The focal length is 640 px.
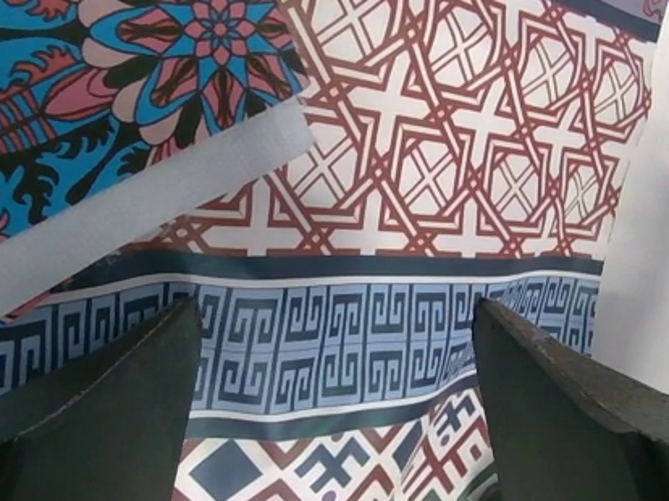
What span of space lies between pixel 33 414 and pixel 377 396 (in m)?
0.128

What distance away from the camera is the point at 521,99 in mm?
197

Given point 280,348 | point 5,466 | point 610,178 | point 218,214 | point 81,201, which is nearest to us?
point 5,466

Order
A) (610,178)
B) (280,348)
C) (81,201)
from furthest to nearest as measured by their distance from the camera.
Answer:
(610,178) → (280,348) → (81,201)

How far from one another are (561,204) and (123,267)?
0.505 feet

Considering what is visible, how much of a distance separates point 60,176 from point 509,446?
9.3 cm

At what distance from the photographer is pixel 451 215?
0.194 meters

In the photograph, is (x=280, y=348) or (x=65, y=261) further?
(x=280, y=348)

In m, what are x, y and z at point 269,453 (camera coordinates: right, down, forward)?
(-0.018, 0.056, 0.177)

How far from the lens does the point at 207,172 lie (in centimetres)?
11.4

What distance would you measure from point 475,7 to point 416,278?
0.080 m

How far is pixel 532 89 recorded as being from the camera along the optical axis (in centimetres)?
19.8

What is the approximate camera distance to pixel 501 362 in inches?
4.86

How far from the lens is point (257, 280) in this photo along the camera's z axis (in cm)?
16.0

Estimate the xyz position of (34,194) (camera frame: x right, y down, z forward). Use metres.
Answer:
(-0.049, -0.009, 0.104)

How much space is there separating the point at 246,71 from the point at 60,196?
0.038m

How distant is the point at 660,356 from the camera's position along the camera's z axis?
0.970ft

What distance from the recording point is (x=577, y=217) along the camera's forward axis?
0.755 feet

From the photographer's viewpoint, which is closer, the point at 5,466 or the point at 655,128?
the point at 5,466

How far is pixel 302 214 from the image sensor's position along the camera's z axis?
0.163 m

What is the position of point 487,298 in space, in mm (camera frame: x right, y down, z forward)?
(52, 16, 214)

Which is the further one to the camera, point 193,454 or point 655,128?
point 655,128

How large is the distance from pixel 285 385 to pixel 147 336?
2.56 inches
